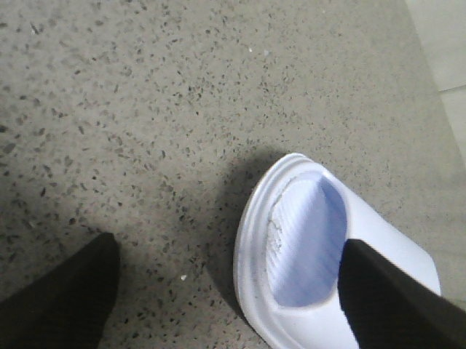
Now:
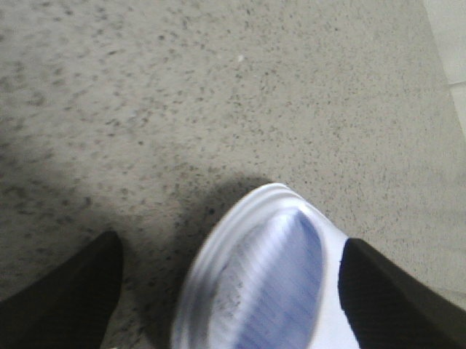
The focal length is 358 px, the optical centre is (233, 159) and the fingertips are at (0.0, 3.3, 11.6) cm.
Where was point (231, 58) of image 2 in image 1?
[260, 52]
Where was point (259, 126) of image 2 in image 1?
[283, 110]
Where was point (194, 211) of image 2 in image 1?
[236, 174]
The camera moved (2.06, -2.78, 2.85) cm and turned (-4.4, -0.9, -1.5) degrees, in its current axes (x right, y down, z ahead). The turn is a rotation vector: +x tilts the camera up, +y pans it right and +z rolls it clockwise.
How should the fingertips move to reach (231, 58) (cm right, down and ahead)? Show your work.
Same point in image 1: (260, 52)
Lens distortion: small
Without the rotation = (260, 52) rotated by (4.4, 0.9, 1.5) degrees = (270, 22)
Shift in x = 270 - 231 = 39 px
Pixels from centre = 270 - 233 = 37 px
Depth = (focal length · move right - pixels from centre · move ahead) / shift = (358 · 2.06 - 37 · 2.85) / 39 = (737.48 - 105.45) / 39 = 632.03 / 39 = 16.2 cm
Right of the camera = (x - centre x) · depth / focal length = (231 - 233) · 16.2 / 358 = -0.1 cm
Down from the camera = (y - centre y) · depth / focal length = (58 - 159) · 16.2 / 358 = -4.6 cm
From the fingertips = (right, down, depth) - fingertips = (-0.1, -4.6, 16.2) - (0.0, 3.3, 11.6) = (-0.1, -7.9, 4.6) cm
Would closing now pinch that exact spot? no
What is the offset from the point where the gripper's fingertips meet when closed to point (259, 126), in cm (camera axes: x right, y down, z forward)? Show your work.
Same point in image 1: (283, 110)
Lens distortion: small
Without the rotation = (283, 110) rotated by (4.4, 0.9, 1.5) degrees = (291, 83)
Shift in y = 83 - 126 = -43 px
Pixels from centre = 83 - 159 = -76 px
Depth = (focal length · move down - pixels from centre · move ahead) / shift = (358 · (-2.78) - (-76) · 2.85) / (-43) = (-995.24 - (-216.6)) / (-43) = -778.64 / (-43) = 18.1 cm
Right of the camera = (x - centre x) · depth / focal length = (259 - 233) · 18.1 / 358 = 1.3 cm
Down from the camera = (y - centre y) · depth / focal length = (126 - 159) · 18.1 / 358 = -1.7 cm
From the fingertips = (right, down, depth) - fingertips = (1.3, -1.7, 18.1) - (0.0, 3.3, 11.6) = (1.3, -5.0, 6.5) cm
Would closing now pinch that exact spot? no
